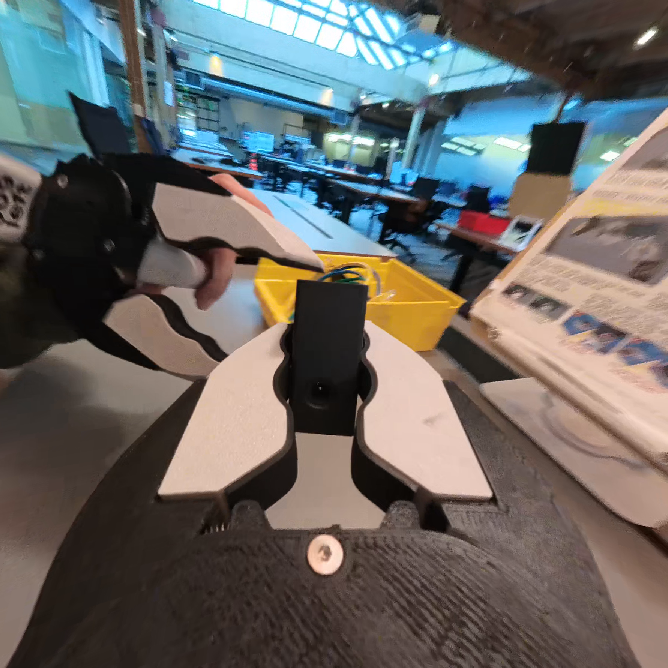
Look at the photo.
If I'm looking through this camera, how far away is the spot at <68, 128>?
about 439.7 centimetres

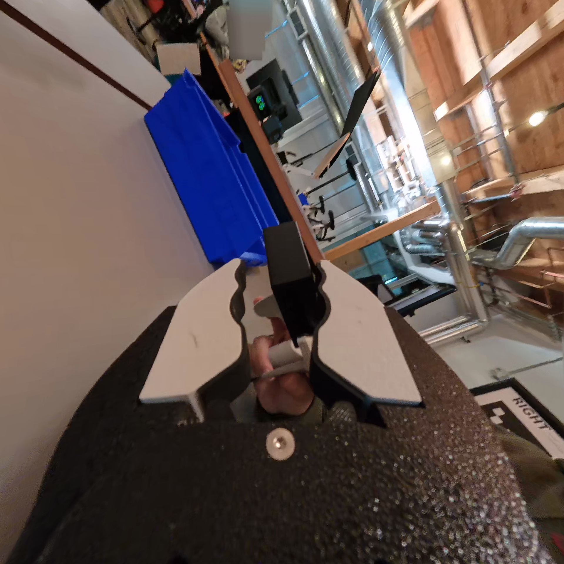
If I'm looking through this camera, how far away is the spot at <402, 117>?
about 325.5 centimetres

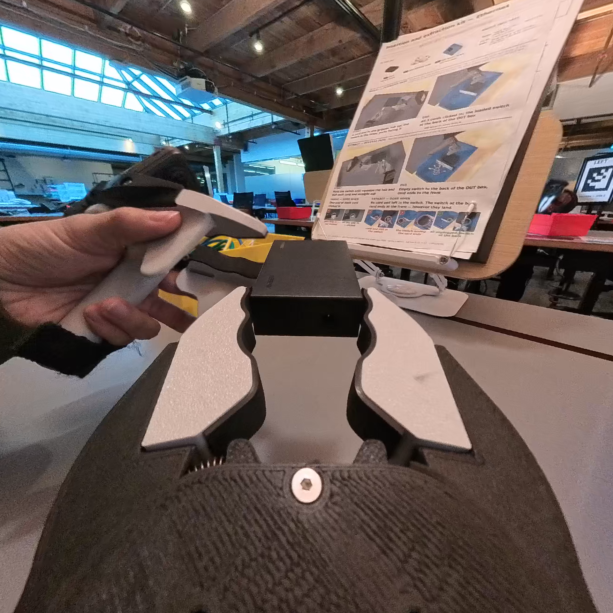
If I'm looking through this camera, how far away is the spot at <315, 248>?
about 16.7 centimetres

